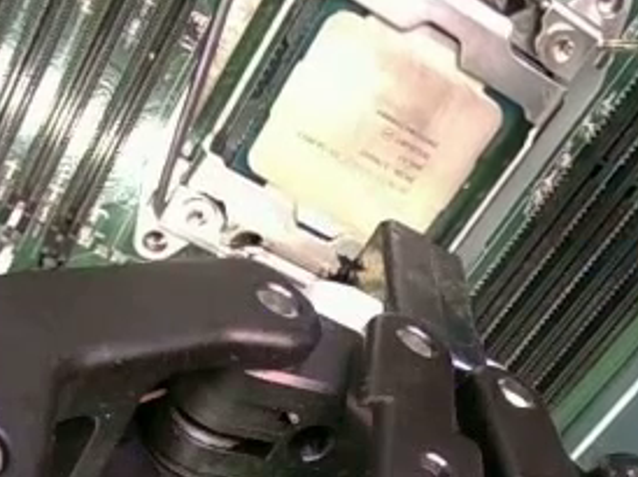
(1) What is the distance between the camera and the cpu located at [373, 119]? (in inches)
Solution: Approx. 7.6 inches
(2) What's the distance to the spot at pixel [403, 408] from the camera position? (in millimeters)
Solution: Approx. 100 millimeters
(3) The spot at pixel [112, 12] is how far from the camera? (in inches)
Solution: Approx. 7.3 inches
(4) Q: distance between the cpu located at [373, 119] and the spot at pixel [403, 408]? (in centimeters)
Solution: Approx. 10.3 centimeters
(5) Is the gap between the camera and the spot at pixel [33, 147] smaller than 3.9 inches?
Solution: No
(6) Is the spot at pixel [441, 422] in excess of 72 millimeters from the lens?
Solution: Yes
